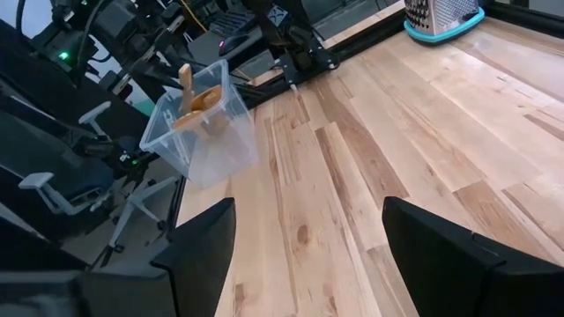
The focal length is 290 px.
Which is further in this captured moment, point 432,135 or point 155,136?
point 155,136

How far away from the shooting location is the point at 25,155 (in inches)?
72.37

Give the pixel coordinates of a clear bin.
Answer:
[201, 132]

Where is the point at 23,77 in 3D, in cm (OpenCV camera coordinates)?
(-214.3, -66.4, 228.7)

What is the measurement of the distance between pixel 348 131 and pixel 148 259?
19.00 inches

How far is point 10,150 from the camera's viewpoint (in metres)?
1.782

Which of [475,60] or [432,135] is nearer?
[432,135]

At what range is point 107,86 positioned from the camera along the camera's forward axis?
1.429 feet

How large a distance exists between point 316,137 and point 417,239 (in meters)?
0.471

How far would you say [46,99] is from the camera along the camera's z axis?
236.3 cm

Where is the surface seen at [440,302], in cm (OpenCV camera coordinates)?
(4.0, 3.8, 7.4)

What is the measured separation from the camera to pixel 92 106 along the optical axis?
2704 mm

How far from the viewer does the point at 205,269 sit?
7.5 cm

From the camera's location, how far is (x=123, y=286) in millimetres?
43

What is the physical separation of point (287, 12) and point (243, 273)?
55.6cm

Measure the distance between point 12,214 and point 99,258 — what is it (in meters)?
0.918

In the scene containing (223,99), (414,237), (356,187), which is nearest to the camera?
(414,237)

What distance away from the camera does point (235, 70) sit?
40.69 inches
